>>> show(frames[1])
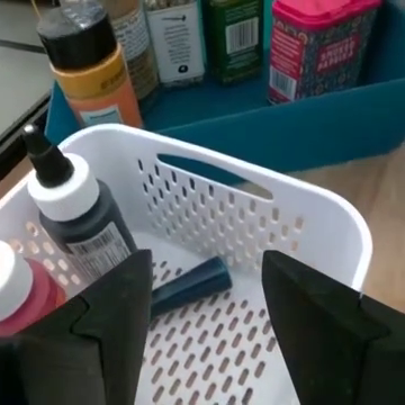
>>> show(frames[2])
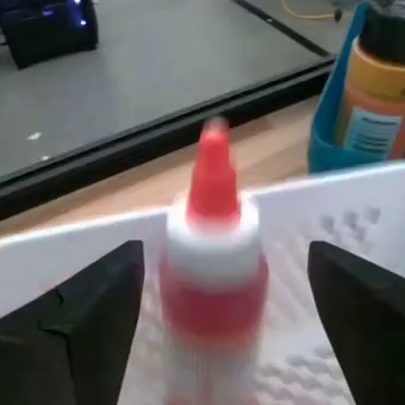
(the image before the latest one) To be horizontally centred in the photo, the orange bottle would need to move right.
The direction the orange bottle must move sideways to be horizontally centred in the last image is left.
